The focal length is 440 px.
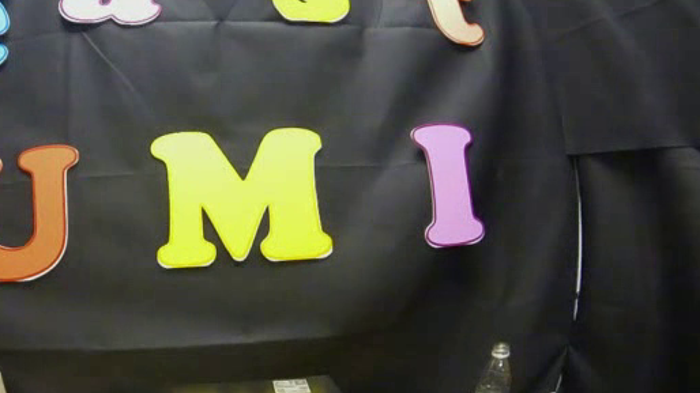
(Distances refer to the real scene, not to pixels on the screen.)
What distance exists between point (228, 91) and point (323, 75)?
0.661 feet

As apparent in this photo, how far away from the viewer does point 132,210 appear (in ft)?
2.249

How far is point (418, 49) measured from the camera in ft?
3.056

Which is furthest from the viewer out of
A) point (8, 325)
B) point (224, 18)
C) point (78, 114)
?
point (224, 18)

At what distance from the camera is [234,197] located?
0.757 meters

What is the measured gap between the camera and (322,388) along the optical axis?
496 mm

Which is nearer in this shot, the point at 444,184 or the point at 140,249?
the point at 140,249

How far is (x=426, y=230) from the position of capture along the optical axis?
866 mm

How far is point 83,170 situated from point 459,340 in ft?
2.784

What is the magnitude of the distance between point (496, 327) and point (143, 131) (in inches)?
34.28

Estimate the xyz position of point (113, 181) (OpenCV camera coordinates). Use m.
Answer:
(-0.409, -0.040, 0.684)

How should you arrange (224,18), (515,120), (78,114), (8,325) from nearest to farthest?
(8,325)
(78,114)
(224,18)
(515,120)

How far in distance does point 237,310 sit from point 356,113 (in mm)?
496

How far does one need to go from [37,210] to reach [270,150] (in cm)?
44.7

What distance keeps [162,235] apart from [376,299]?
419mm

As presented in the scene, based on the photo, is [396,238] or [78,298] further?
[396,238]

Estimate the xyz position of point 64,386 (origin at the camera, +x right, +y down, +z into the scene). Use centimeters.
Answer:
(-48.0, 38.2, 56.8)

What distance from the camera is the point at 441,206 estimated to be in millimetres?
885

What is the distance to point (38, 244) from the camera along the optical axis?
605mm

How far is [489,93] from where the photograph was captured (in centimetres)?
96.6

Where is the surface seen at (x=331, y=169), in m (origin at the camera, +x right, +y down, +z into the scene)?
(-0.033, -0.058, 0.836)

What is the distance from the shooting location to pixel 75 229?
63.9 centimetres

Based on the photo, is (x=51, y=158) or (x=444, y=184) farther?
(x=444, y=184)
